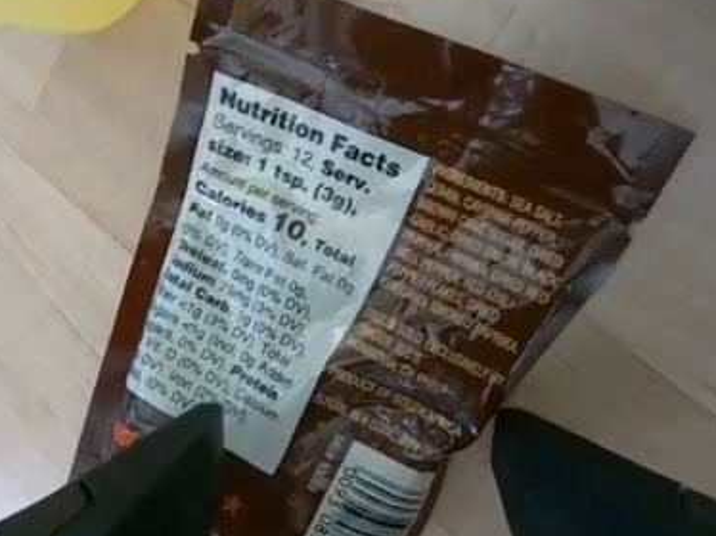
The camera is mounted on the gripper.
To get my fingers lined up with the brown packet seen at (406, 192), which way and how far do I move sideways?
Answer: 0.6 cm to the right
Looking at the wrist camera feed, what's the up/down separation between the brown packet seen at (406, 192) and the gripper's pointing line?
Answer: 4.2 cm up
